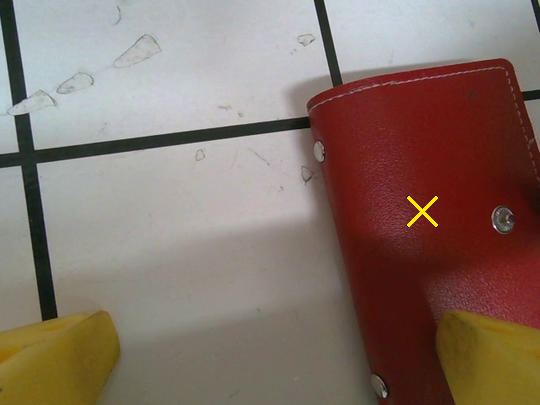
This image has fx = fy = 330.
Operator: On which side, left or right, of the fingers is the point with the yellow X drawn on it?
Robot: right
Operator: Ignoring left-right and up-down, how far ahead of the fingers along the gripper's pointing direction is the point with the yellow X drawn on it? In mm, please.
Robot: 18 millimeters
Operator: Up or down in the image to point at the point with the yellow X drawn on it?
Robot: up
